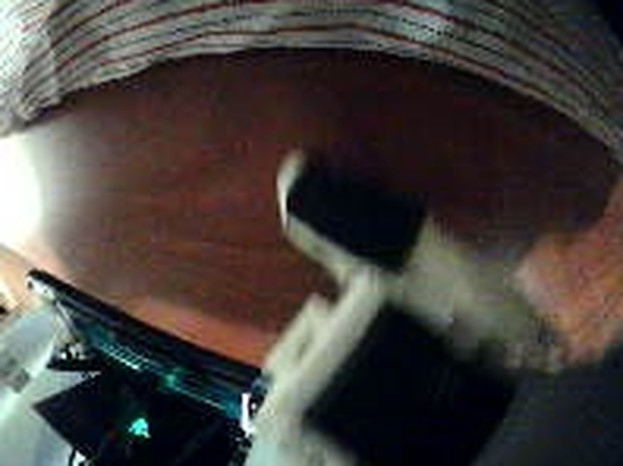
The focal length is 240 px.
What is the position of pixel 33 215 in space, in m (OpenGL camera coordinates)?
(-0.180, 0.019, -0.087)

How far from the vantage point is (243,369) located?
209mm

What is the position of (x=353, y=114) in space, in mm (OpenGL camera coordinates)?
(11, 28, -56)

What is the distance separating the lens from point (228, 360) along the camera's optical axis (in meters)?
0.213

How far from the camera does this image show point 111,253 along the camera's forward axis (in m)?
0.088

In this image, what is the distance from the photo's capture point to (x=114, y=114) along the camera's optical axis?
0.059 m

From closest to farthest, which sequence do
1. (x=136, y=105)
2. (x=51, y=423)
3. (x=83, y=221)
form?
(x=136, y=105) < (x=83, y=221) < (x=51, y=423)

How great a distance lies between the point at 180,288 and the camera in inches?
3.52

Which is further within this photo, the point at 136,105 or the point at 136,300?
the point at 136,300

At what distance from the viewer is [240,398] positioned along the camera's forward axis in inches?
9.13

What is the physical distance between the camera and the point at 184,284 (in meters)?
0.088

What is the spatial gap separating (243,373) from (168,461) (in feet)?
0.804

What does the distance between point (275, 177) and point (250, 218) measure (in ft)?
0.050

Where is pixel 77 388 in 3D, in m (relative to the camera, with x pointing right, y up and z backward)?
(-0.445, -0.308, -0.251)

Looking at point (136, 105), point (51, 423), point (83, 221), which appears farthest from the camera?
point (51, 423)

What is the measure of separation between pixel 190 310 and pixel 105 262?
0.182 feet

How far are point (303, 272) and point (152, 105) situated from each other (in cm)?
7.2

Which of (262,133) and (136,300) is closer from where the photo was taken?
(262,133)

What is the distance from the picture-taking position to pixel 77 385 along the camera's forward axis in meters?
0.259

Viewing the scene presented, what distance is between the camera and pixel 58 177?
0.238 feet

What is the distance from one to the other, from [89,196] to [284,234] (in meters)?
0.090

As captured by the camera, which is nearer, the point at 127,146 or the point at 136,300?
the point at 127,146

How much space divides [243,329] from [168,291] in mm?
39
